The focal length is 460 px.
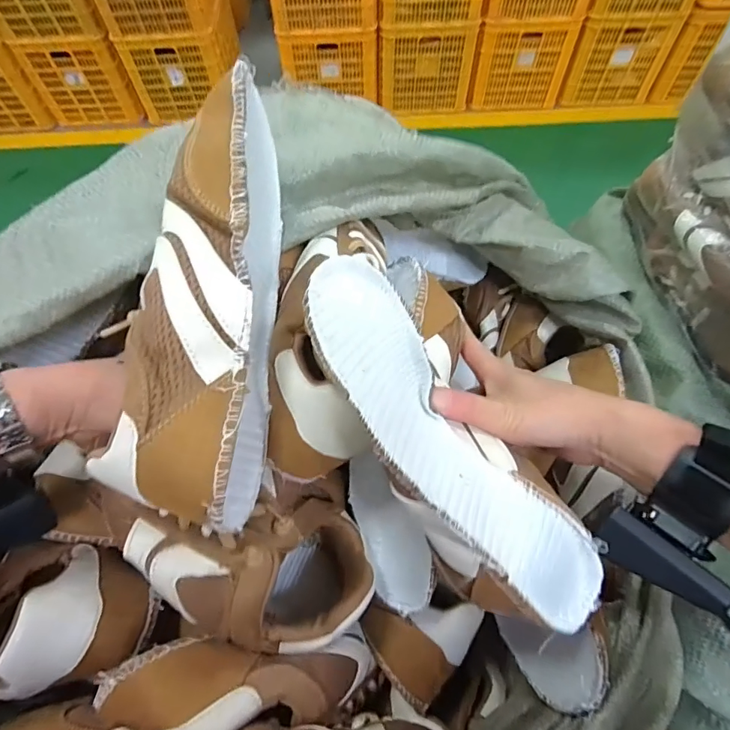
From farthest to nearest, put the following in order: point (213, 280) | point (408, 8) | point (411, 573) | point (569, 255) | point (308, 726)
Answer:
point (408, 8) → point (569, 255) → point (411, 573) → point (308, 726) → point (213, 280)

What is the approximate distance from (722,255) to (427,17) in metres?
2.004

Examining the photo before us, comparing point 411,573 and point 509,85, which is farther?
point 509,85

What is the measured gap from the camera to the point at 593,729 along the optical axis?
0.858 feet

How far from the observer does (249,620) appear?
0.238 meters

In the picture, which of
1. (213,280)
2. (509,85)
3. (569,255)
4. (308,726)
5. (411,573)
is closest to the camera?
(213,280)

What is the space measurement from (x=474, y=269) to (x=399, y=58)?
1.973m

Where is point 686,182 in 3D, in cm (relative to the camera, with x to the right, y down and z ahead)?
(27.9, -15.9, 40.1)

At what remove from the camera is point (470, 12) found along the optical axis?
1.864 meters

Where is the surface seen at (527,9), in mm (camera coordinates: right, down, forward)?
(660, -1447, 1879)

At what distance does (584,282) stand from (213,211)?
0.329 meters

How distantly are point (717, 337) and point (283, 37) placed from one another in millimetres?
2159

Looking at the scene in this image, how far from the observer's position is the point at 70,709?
0.269 meters

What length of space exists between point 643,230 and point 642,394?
173 millimetres

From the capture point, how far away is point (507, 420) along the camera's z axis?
281 millimetres

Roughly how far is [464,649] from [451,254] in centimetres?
34.6

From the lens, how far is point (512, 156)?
7.700 feet

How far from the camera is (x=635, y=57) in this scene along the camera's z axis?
2.023 meters

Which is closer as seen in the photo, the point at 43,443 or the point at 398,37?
the point at 43,443

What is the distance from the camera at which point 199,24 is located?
1.891 metres

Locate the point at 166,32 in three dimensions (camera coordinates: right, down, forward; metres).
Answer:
(-0.820, -1.370, 1.904)

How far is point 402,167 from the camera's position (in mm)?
336

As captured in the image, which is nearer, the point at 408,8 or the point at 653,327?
the point at 653,327
